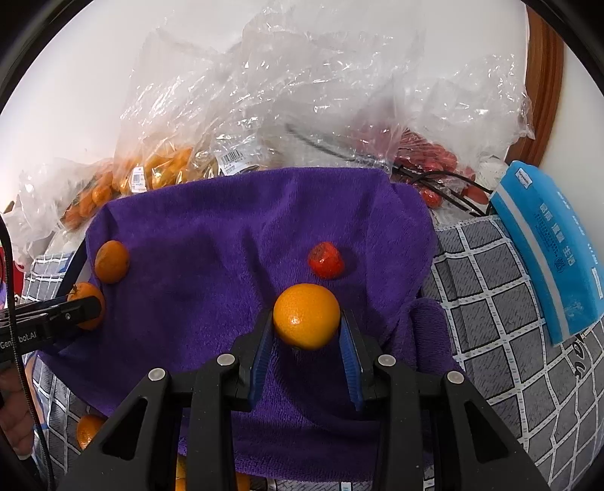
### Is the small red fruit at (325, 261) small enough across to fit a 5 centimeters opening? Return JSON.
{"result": true}

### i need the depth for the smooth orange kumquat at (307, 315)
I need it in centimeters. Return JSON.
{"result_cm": 10.2}

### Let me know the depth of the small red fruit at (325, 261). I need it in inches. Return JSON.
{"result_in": 5.7}

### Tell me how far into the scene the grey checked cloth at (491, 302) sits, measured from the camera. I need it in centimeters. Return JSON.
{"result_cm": 12.9}

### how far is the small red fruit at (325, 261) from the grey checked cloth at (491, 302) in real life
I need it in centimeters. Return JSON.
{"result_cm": 12.9}

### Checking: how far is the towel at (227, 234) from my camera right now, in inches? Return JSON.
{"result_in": 7.3}

